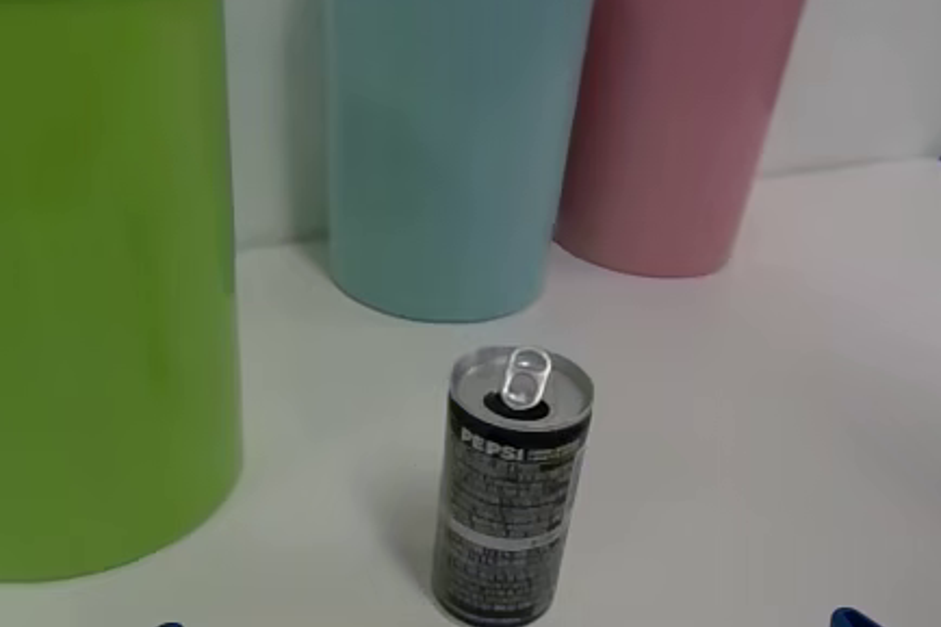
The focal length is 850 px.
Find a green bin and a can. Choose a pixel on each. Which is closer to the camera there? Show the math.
Green bin: pixel (98, 235), depth ≈ 26.8 cm
Can: pixel (514, 489), depth ≈ 29.9 cm
Depths: 26.8 < 29.9
Closer to the camera: green bin
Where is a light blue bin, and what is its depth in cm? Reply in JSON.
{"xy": [454, 105], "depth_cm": 46.3}
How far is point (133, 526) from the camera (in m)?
0.335
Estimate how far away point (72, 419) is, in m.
0.296
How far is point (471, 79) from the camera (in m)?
0.455
